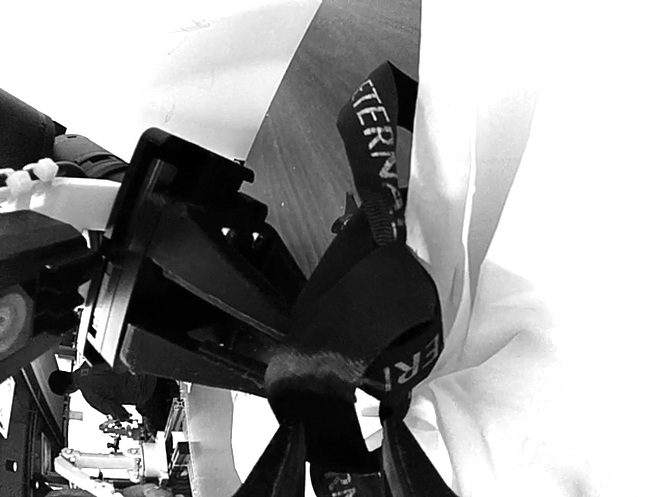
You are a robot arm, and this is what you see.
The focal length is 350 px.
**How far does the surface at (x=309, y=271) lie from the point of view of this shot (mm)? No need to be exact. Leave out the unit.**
300

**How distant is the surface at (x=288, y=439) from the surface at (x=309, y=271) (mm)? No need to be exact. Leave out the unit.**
224

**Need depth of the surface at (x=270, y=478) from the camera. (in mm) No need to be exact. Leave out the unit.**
62

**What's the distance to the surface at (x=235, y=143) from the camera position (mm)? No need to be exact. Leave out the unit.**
586

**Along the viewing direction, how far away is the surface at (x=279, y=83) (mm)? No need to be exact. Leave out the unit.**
511

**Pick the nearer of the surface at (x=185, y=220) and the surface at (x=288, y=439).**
surface at (x=288, y=439)

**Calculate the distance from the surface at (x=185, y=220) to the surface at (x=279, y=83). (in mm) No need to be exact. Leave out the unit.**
482

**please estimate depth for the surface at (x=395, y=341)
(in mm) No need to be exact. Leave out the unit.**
80

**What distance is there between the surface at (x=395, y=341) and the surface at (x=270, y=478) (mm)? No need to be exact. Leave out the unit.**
43

